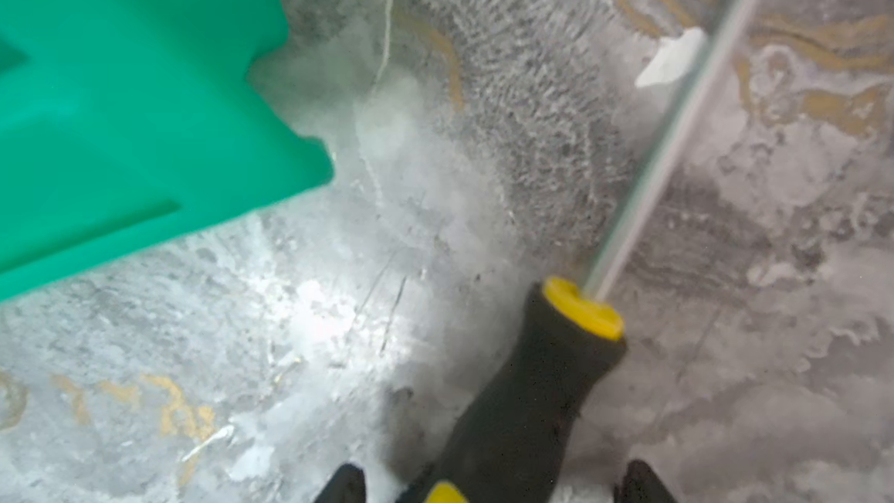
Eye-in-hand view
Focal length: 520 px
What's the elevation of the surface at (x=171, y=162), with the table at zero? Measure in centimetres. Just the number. 3.4
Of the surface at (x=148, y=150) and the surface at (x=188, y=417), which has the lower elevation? surface at (x=188, y=417)
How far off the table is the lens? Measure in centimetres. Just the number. 8.9
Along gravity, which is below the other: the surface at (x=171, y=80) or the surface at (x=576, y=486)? surface at (x=576, y=486)
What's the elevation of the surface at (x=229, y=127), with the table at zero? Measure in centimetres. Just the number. 3.4
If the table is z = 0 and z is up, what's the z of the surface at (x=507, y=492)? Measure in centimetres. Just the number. 1.9
